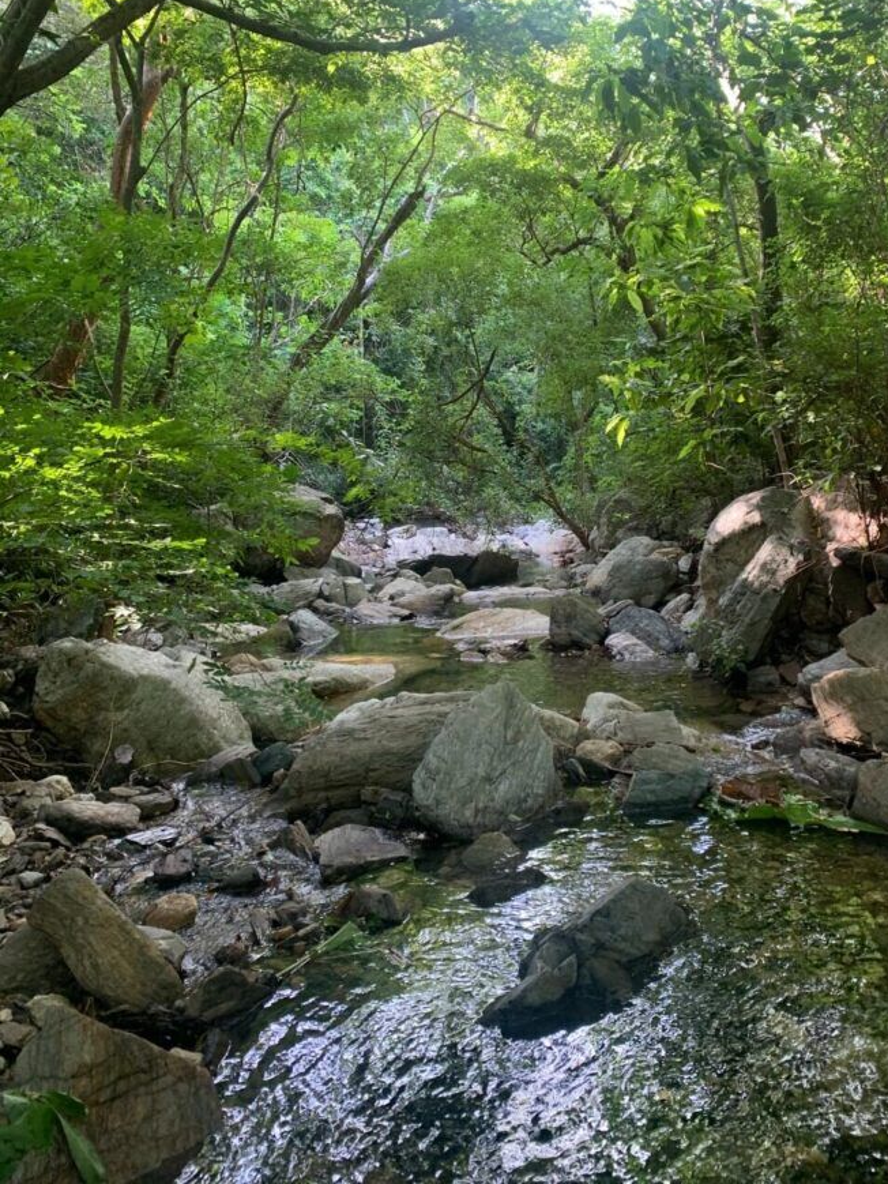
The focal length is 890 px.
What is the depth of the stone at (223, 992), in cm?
313.3
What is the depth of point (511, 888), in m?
4.125
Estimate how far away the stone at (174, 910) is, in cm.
376.8
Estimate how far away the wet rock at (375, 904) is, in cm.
386.1
